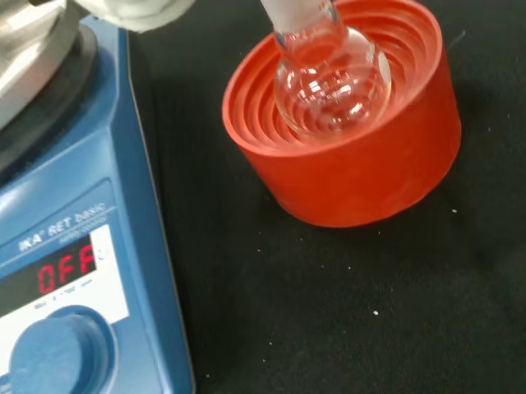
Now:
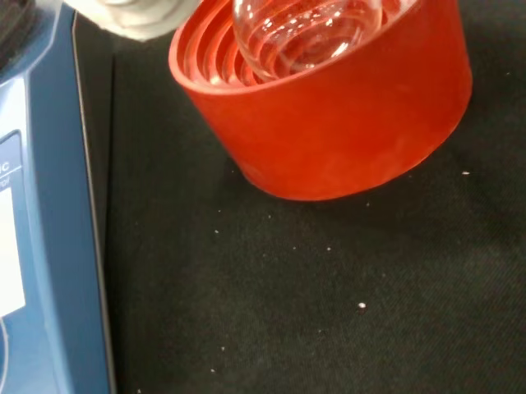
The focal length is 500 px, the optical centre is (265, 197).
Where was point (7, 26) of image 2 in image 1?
[80, 77]
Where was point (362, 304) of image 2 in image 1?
[376, 312]
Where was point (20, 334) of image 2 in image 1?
[127, 335]
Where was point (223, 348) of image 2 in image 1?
[270, 343]
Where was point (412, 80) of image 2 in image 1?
[413, 143]
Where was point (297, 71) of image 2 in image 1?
[325, 129]
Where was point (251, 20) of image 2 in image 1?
[290, 90]
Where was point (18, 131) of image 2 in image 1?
[108, 178]
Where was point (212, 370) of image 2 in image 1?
[263, 360]
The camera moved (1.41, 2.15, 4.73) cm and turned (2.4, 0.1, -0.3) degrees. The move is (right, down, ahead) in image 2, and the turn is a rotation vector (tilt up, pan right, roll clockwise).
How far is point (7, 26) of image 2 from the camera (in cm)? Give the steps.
Match in image 1: (80, 77)
Lens distortion: small
Without the rotation = (80, 77) rotated by (-2.4, -0.1, 0.3) degrees = (81, 98)
Shift in x = 81 − 7 = 74 px
Pixels from centre = 81 − 265 = -184 px
Depth = (focal length × move right − pixels from centre × move ahead) ÷ shift = (500 × 1.41 − (-184) × 4.73) ÷ 74 = (705 − (-870.32)) ÷ 74 = 1575.32 ÷ 74 = 21.3 cm
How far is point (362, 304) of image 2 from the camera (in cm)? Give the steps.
Match in image 1: (376, 312)
Lens distortion: small
Without the rotation = (376, 312) rotated by (-2.4, -0.1, 0.3) degrees = (376, 335)
Shift in y = 335 − 304 = 31 px
Pixels from centre = 335 − 197 = 138 px
Depth = (focal length × move down − pixels from centre × move ahead) ÷ shift = (500 × 2.15 − 138 × 4.73) ÷ 31 = (1075 − 652.74) ÷ 31 = 422.26 ÷ 31 = 13.6 cm
